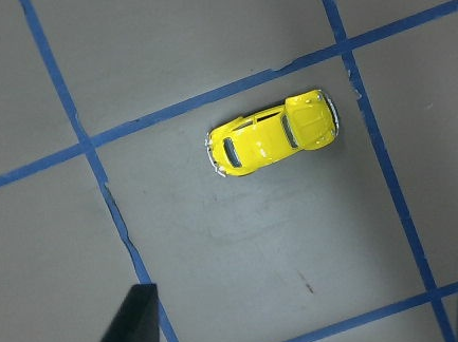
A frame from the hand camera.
<question>is it lined up with the car at <253, 141> within 1 centimeter or not
Yes or no?</question>
<answer>No.</answer>
<question>how far till the fingertips are even with the car at <253, 141></question>
<answer>I'd say 21.3 centimeters.</answer>
